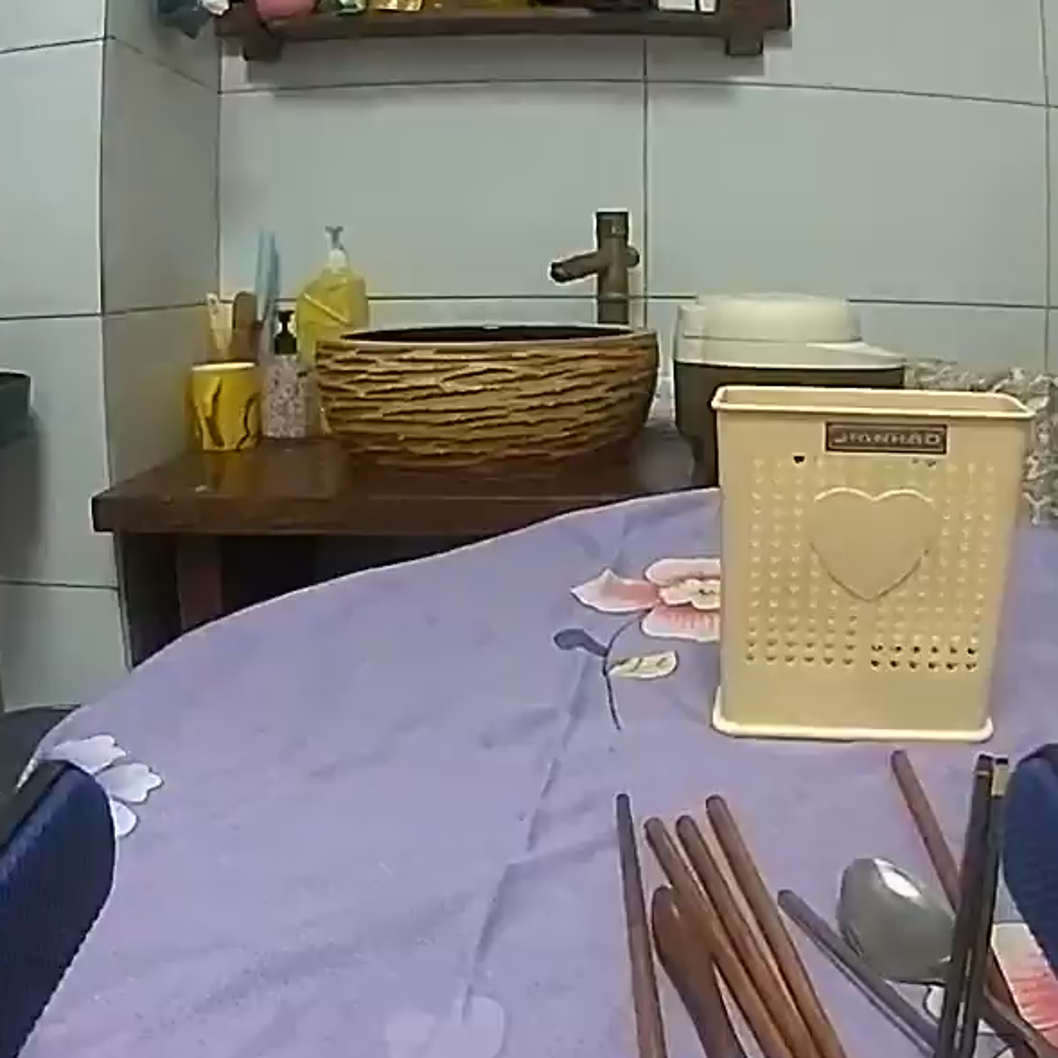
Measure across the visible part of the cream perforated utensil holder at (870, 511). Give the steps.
Physical span ≈ 12.8 cm
Edges: (723, 560), (1009, 569)
Span in pixels = √((1009 − 723)² + (569 − 560)²) = 286 px
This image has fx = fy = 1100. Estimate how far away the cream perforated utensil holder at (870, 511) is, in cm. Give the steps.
Distance = focal length × physical span / span in pixels = 1100 × 12.8 / 286 = 49.2 cm
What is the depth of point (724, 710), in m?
0.50
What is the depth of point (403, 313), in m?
1.48
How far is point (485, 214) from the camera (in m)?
1.46
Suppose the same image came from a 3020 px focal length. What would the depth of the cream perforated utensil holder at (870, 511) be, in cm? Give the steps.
Distance = focal length × physical span / span in pixels = 3020 × 12.8 / 286 = 135.2 cm
